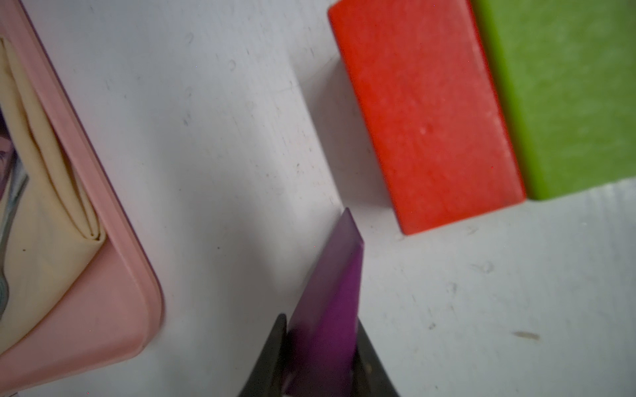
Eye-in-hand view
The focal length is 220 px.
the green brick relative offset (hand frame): 49 millimetres to the right, 93 millimetres up, 10 millimetres back.
